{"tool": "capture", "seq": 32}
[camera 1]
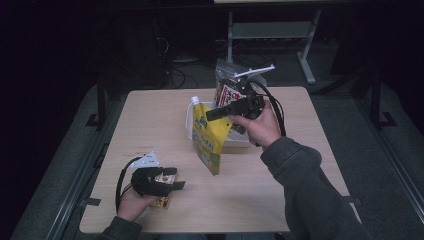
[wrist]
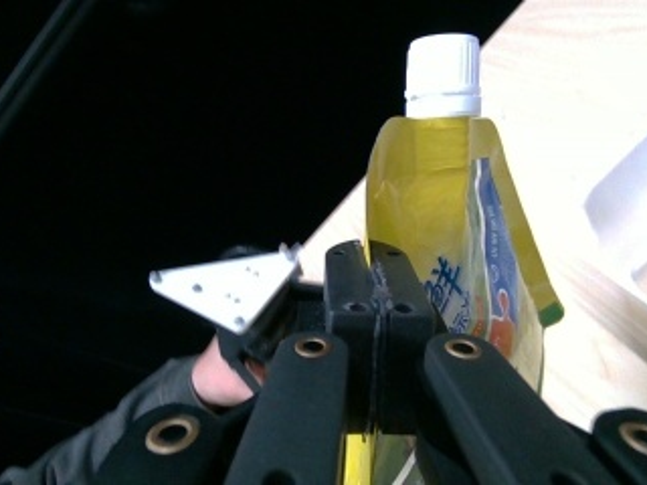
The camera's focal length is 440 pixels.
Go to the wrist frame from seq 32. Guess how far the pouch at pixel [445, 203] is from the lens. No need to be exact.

14 centimeters

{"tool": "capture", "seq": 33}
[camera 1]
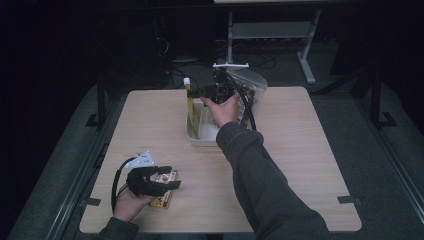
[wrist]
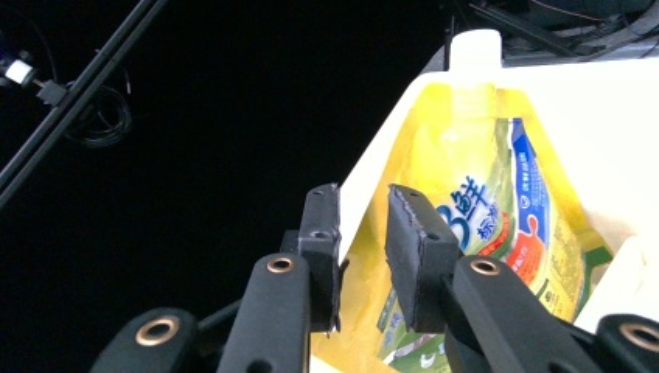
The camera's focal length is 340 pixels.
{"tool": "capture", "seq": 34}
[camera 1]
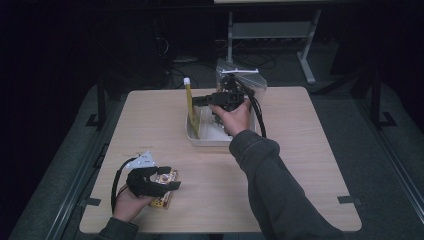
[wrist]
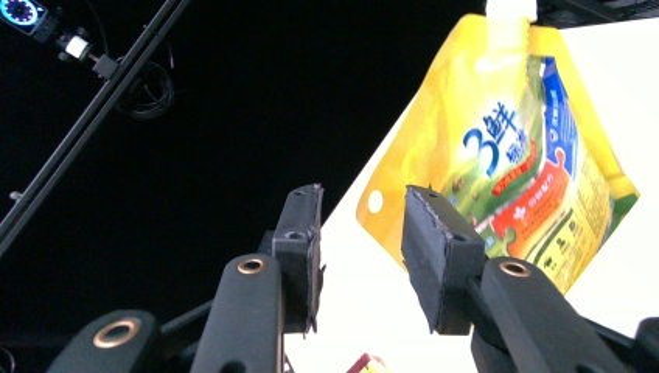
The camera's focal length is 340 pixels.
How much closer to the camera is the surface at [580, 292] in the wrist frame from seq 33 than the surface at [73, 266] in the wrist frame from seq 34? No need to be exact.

70 centimeters

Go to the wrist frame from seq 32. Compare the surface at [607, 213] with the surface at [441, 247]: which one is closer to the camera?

the surface at [441, 247]

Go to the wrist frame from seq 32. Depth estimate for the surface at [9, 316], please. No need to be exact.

110 centimeters

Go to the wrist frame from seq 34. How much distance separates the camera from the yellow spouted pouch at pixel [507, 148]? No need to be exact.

16 centimeters

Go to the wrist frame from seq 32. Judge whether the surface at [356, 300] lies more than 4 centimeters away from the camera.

yes

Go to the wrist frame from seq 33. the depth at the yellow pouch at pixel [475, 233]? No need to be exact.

15 centimeters

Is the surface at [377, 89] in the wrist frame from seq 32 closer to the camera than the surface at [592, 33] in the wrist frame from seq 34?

no

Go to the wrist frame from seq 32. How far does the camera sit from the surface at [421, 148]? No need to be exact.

14 centimeters

